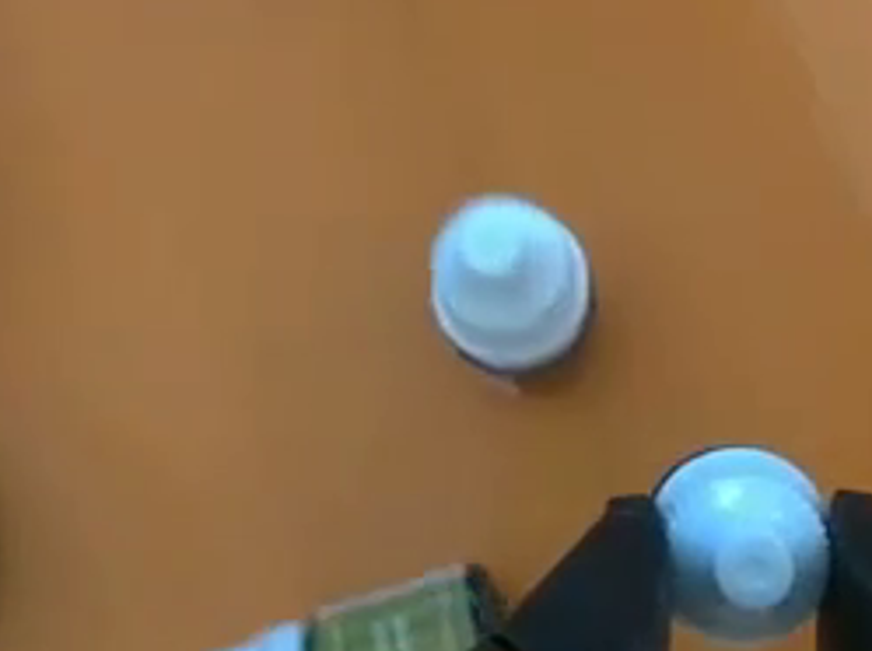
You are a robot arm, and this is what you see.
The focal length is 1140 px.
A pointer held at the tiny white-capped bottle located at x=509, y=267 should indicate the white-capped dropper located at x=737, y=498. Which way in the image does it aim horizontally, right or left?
right

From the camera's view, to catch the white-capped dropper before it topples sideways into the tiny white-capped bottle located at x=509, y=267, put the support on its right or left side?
left

